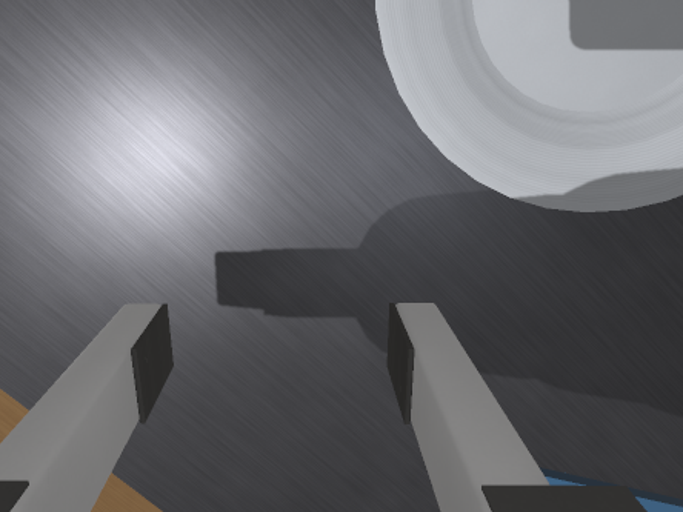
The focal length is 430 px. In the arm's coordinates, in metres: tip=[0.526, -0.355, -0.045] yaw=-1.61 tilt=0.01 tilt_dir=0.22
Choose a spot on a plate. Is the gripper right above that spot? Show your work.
Plate: at (543, 54)
Where the gripper would land: (285, 278)
Offset right in the picture: about 0.099 m
Offset up in the picture: about 0.091 m
Picture right, in the arm's axes = (cos(yaw), sin(yaw)) = (cos(-1.61), sin(-1.61)) = (-0.039, -0.999)
Picture up, in the arm's axes = (-sin(yaw), cos(yaw)) = (0.999, -0.039)
Move = offset right * picture right + offset up * picture up = 0.099 * (-0.039, -0.999) + 0.091 * (0.999, -0.039) = (0.087, -0.102) m
New position = tip + move = (0.526, -0.355) + (0.087, -0.102) = (0.613, -0.457) m
Length of the move = sqrt(0.087^2 + (-0.102)^2) = 0.134 m
Lined up (within 0.02 m)? 0.134 >= 0.02, so no
